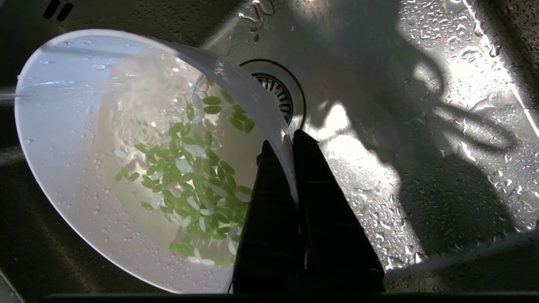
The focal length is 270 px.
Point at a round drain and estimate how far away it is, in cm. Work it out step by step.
Pixel: (270, 73)
Edge pixels: (258, 59), (304, 119)
Size in the image = √((304 - 258)² + (119 - 59)²) = 76 px
Actual size ≈ 8.4 cm
Distance = focal length × actual size / size in the image = 270 × 8.4 / 76 = 29.8 cm
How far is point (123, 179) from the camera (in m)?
0.164
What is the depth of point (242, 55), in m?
0.306
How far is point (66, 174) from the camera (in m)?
0.150
